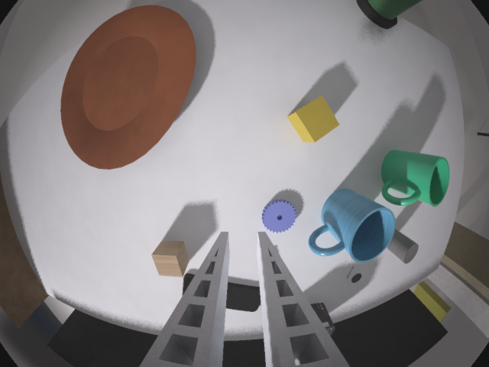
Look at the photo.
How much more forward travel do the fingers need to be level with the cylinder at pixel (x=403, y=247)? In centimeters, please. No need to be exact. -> approx. 7 centimeters
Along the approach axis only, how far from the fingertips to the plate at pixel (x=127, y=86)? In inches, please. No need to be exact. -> approx. 5 inches
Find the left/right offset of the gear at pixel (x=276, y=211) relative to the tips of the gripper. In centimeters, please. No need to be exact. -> right 4 centimeters
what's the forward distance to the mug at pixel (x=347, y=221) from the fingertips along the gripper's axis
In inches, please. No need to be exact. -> approx. 3 inches
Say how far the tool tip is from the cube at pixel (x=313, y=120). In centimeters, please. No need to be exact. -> approx. 15 centimeters
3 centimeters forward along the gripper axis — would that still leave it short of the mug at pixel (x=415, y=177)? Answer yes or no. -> yes
